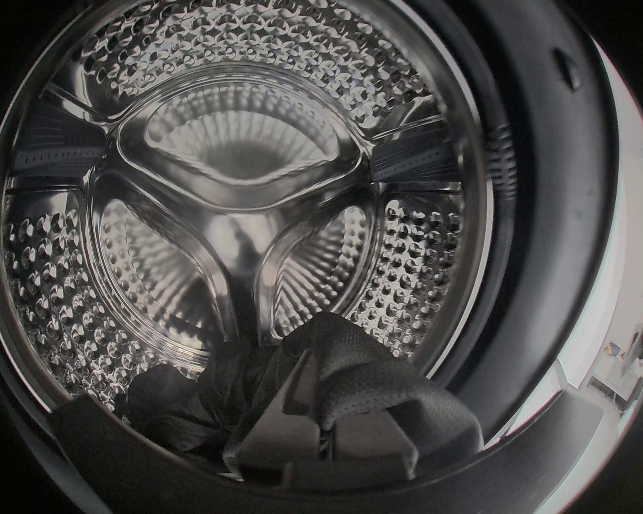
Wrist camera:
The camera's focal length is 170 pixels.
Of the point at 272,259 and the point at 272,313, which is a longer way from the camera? The point at 272,313
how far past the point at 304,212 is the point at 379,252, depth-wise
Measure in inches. 3.4 inches
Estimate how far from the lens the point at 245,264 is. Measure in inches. 8.8 inches
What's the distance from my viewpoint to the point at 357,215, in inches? 12.5 inches
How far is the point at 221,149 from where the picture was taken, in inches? 7.2 inches
